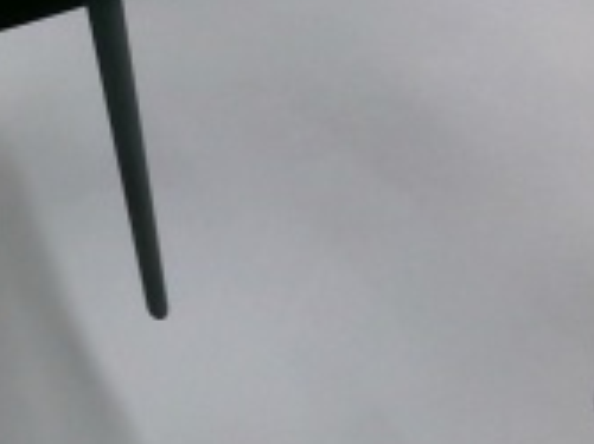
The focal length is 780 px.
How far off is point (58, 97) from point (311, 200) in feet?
0.606

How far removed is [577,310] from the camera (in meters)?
0.249

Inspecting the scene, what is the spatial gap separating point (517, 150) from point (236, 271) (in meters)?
0.123

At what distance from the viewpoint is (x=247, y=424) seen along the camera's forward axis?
22.8 cm

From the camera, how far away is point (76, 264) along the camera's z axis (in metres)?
0.298

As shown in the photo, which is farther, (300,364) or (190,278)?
(190,278)

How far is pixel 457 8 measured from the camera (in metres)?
0.432

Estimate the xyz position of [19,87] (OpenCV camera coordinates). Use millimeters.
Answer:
(-163, -80, 438)

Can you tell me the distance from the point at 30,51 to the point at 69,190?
0.585 feet

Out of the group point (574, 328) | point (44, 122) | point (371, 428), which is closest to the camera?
point (371, 428)

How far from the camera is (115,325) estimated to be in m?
0.269

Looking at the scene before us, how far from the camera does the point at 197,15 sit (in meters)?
0.479

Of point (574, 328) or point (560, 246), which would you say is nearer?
point (574, 328)

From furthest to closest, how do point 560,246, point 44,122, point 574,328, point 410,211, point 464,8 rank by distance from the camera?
point 464,8 → point 44,122 → point 410,211 → point 560,246 → point 574,328

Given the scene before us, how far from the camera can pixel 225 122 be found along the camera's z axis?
371 millimetres

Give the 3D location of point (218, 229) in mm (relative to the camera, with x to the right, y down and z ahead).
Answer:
(-32, 3, 304)

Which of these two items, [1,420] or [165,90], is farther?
[165,90]

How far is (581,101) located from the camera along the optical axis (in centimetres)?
34.3

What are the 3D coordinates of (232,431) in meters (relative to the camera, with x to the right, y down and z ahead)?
(-0.019, 0.062, 0.226)

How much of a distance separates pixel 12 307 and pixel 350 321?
5.04 inches

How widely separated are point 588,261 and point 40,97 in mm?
296

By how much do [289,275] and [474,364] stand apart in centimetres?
7.2

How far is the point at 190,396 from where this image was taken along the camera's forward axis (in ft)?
0.785
